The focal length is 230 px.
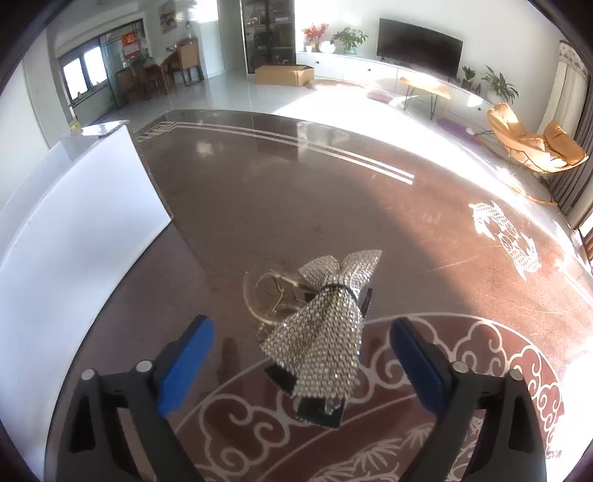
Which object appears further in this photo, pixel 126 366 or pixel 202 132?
pixel 202 132

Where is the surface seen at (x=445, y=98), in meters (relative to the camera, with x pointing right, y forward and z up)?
(1.414, 1.490, 1.528)

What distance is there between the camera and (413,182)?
20.3cm

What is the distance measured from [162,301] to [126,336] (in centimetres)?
3.9

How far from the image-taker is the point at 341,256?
0.154 metres

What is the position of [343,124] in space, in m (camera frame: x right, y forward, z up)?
(0.302, 1.401, 0.914)

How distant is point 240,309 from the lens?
13.3 cm

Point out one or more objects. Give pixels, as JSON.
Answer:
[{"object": "clear glass dish", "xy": [267, 293]}, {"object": "rhinestone bow hair clip", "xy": [326, 334]}]

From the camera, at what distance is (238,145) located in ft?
0.807

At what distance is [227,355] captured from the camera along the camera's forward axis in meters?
0.117

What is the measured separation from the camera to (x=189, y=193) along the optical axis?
0.197m

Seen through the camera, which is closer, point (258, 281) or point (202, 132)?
point (258, 281)

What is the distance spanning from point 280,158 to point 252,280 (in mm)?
141

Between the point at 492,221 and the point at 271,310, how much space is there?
234 mm

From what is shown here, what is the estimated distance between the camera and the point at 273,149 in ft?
0.775

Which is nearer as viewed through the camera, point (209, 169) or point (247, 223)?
point (247, 223)

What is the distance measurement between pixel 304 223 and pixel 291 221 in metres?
0.010

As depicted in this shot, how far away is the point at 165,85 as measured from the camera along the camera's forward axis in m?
2.476
